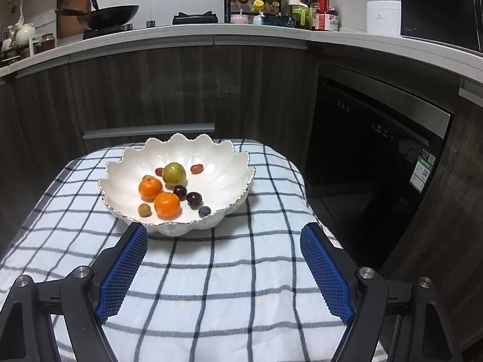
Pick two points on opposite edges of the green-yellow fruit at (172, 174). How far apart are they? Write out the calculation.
True size ≈ 4.6 cm
Opposite edges: (163, 179), (184, 169)
Size in the image = √((184 − 163)² + (179 − 169)²) = 23 px
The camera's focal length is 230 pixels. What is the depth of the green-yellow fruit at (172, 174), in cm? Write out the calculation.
Distance = focal length × true size ÷ size in the image = 230 × 4.6 ÷ 23 = 46.0 cm
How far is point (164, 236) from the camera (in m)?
0.35
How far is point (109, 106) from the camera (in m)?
0.83
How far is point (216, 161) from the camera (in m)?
0.50
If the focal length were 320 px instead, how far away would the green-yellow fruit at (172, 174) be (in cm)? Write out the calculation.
Distance = focal length × true size ÷ size in the image = 320 × 4.6 ÷ 23 = 64.0 cm
